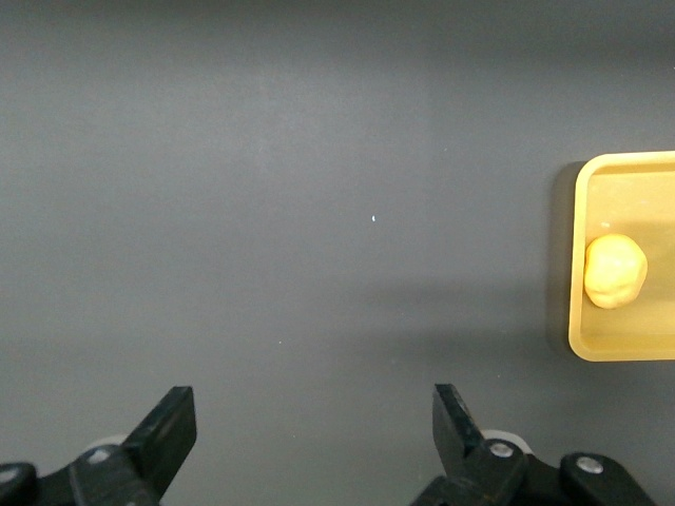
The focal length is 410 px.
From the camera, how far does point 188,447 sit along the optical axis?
143mm

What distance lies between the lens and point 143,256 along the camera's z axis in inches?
21.95

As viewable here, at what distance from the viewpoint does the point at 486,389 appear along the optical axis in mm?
565

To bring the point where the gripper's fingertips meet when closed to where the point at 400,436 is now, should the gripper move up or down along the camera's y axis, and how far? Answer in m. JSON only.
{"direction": "down", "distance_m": 0.194}

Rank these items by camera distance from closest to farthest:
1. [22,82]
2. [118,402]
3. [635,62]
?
[635,62] → [22,82] → [118,402]

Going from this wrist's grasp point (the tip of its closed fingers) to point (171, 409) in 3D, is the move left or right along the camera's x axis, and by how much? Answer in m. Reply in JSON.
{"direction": "left", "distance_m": 0.044}

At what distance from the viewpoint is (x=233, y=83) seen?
517mm

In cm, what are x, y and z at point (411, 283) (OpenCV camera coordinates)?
(9.5, 3.4, 54.6)

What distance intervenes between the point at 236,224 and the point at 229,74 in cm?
19.0

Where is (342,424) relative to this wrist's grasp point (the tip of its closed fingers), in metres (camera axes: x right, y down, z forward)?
(0.012, 0.176, 0.419)

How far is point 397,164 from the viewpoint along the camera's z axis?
0.523m

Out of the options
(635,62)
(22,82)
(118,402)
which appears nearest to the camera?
(635,62)

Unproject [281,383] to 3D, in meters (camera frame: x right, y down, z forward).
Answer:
(-0.084, 0.178, 0.577)

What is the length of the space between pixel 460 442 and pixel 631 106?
555 millimetres

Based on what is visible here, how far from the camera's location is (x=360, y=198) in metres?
0.532

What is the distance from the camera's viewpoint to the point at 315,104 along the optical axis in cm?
51.7

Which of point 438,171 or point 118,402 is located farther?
point 118,402

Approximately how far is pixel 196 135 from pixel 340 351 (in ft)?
1.134

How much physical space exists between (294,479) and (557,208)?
1.733ft

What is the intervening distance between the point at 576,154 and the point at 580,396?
32.8 centimetres

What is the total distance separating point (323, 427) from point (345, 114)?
432mm

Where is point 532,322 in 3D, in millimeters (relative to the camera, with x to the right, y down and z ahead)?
(257, 87, 547)

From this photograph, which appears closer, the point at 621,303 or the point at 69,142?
the point at 621,303

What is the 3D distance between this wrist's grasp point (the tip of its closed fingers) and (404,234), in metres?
0.395

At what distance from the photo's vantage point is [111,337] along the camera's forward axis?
0.579 metres

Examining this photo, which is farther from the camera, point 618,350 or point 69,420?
point 69,420

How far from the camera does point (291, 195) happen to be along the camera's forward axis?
1.757ft
